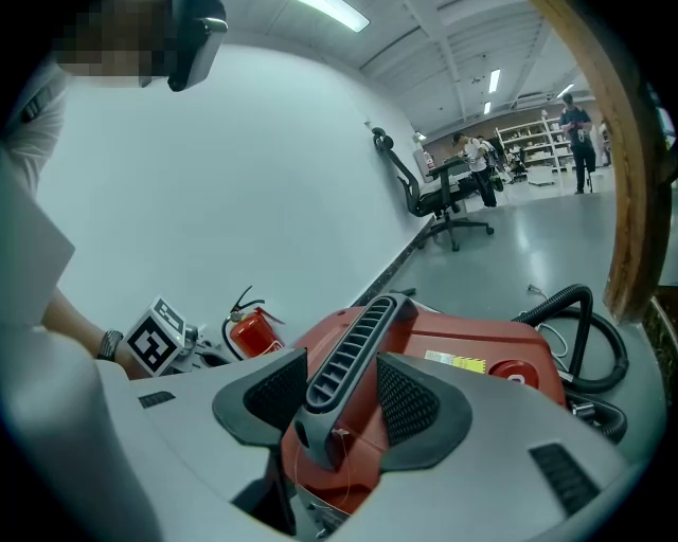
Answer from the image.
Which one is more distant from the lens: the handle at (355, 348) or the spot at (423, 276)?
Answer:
The spot at (423, 276).
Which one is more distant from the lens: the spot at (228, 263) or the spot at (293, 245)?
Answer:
The spot at (293, 245).
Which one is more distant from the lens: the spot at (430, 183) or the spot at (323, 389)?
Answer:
The spot at (430, 183).
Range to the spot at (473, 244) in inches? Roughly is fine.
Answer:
41 in.
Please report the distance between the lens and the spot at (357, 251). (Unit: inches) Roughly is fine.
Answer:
38 in.
